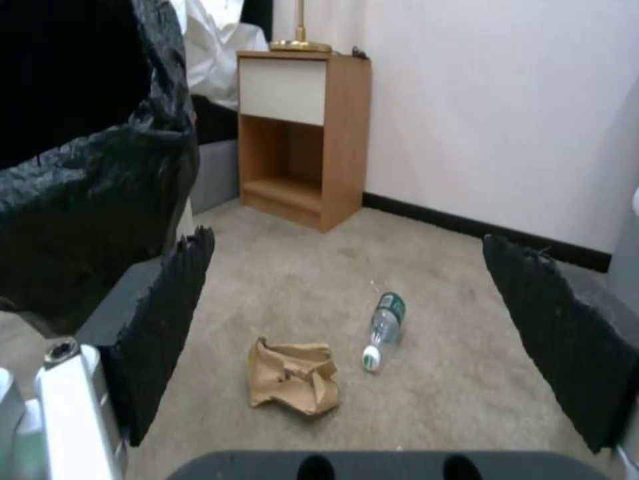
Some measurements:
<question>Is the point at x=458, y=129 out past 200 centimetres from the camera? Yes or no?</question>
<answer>no</answer>
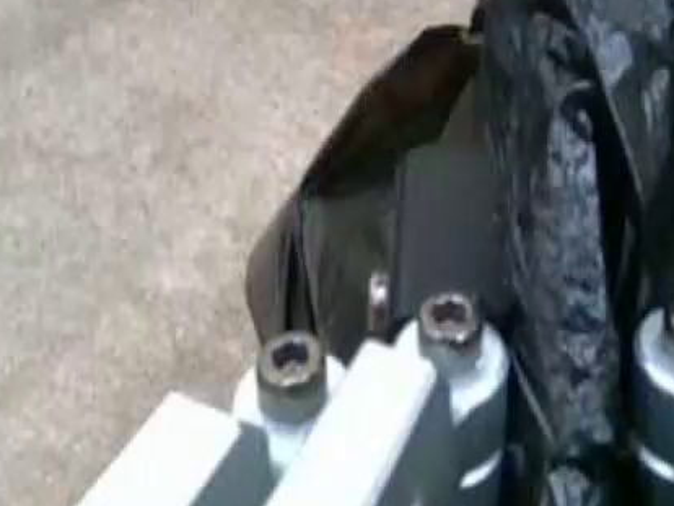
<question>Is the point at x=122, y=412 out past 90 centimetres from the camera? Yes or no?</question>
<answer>no</answer>
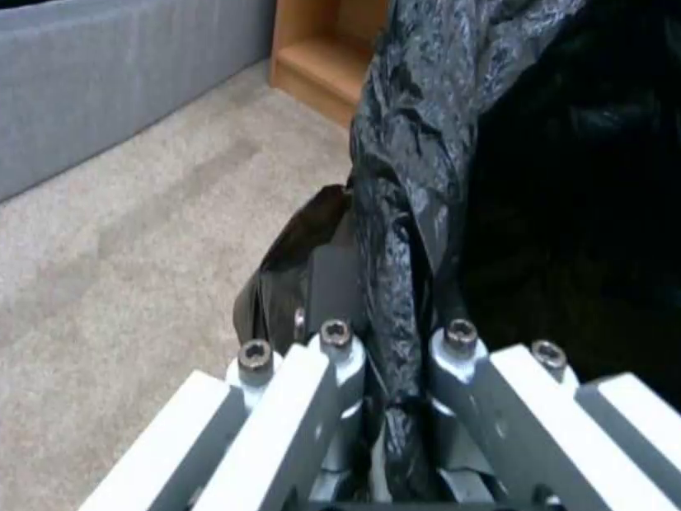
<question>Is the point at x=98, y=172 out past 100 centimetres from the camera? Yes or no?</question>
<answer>no</answer>
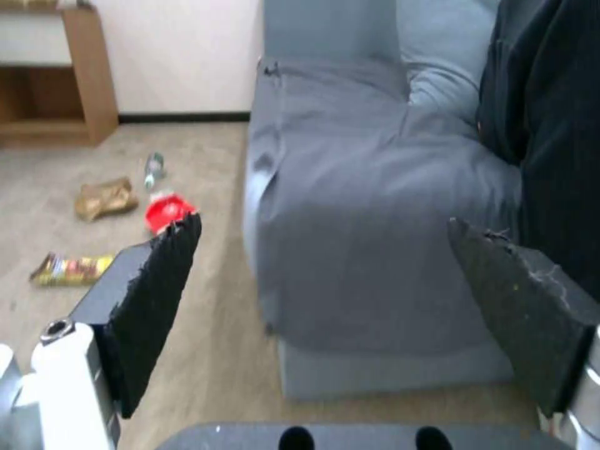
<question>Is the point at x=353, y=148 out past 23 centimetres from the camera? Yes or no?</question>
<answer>yes</answer>
